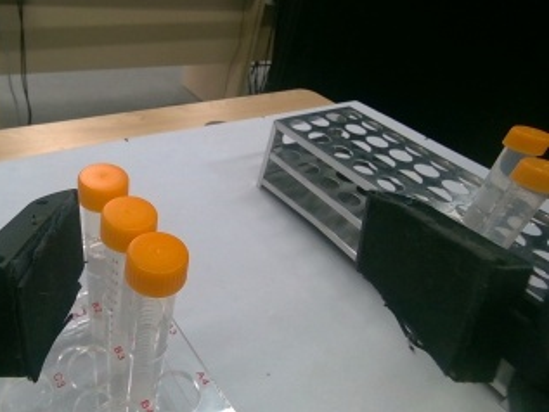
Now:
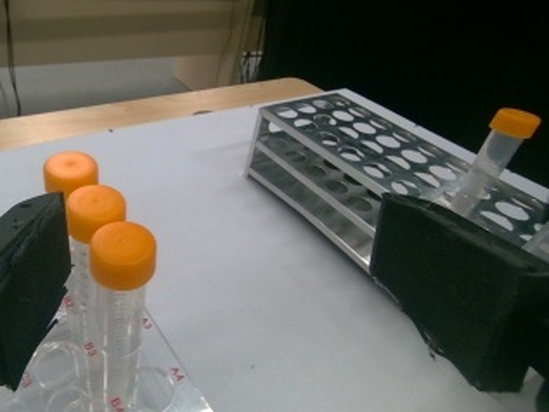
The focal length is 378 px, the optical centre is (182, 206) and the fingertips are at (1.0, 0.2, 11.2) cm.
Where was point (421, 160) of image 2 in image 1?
[434, 173]
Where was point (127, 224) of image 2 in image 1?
[160, 234]
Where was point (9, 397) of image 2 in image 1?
[39, 397]
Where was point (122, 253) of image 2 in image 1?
[157, 262]
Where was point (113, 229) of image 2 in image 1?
[147, 239]
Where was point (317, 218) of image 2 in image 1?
[329, 229]
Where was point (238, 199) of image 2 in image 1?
[252, 210]
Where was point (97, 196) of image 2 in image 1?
[130, 207]
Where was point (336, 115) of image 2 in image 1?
[350, 128]
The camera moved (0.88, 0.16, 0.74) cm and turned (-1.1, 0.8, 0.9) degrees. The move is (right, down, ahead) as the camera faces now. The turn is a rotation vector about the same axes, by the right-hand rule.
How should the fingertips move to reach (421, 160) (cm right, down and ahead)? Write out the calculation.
Match in image 1: (434, 173)
Lens distortion: small
Corrected for the turn = (434, 173) rotated by (1.1, -0.8, -0.9) degrees = (426, 162)
Parallax in x = 426 - 421 = 5 px, too small to triangulate
Depth by eye: about 27.9 cm
Right of the camera: about 17.9 cm
Down from the camera: about -3.5 cm
From the fingertips = (right, down, depth) - fingertips = (17.9, -3.5, 27.9) - (1.0, 0.2, 11.2) = (16.9, -3.7, 16.7) cm
Between the fingers? no
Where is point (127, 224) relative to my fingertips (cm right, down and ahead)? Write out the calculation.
Match in image 1: (160, 234)
Lens distortion: small
Corrected for the turn = (160, 234) rotated by (1.1, -0.8, -0.9) degrees = (155, 227)
Parallax in x = 155 - 127 = 28 px
Pixels from centre = 155 - 182 = -27 px
Depth = (focal length * move right - pixels from centre * move ahead) / parallax = (378 * 0.88 - (-27) * 0.74) / 28 = (332.64 - (-19.98)) / 28 = 352.62 / 28 = 12.6 cm
Right of the camera = (x - centre x) * depth / focal length = (127 - 182) * 12.6 / 378 = -1.8 cm
Down from the camera = (y - centre y) * depth / focal length = (224 - 206) * 12.6 / 378 = 0.6 cm
From the fingertips = (right, down, depth) - fingertips = (-1.8, 0.6, 12.6) - (1.0, 0.2, 11.2) = (-2.8, 0.4, 1.4) cm
Between the fingers? maybe
